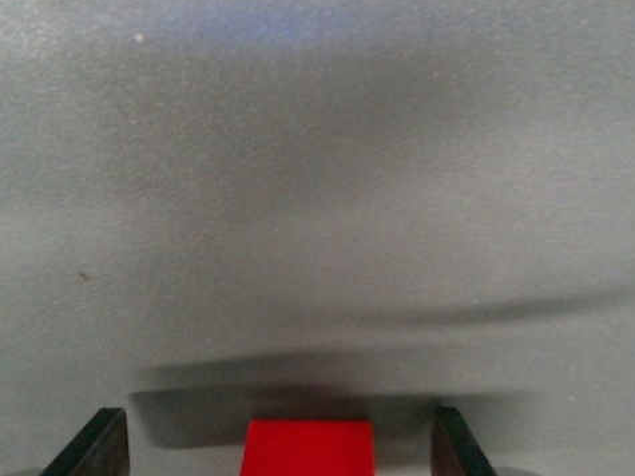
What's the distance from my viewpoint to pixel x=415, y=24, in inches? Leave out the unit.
4.1
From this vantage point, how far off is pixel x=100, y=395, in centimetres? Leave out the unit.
14.4
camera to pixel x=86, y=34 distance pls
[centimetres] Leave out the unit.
10.6
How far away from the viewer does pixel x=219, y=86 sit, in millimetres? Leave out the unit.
110
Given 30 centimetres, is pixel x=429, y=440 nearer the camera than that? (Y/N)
Y
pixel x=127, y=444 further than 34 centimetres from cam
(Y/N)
N
